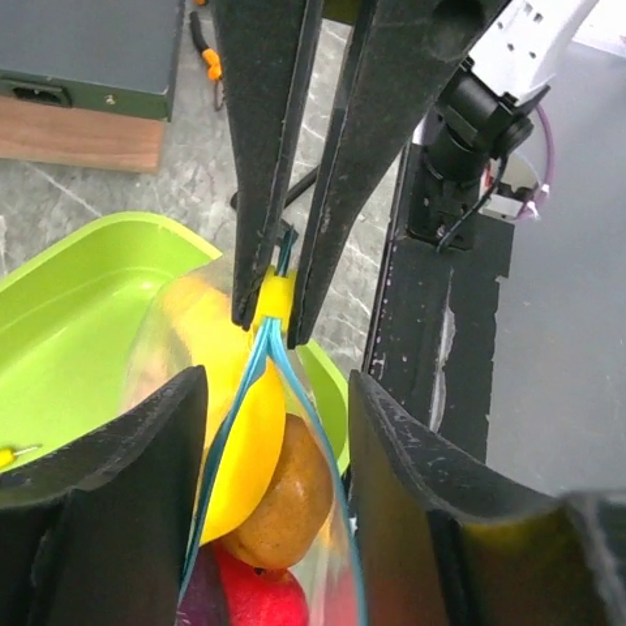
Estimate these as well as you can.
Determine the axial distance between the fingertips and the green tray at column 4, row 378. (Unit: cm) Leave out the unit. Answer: 16.8
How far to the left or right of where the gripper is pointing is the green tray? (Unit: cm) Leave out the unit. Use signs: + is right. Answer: -24.0
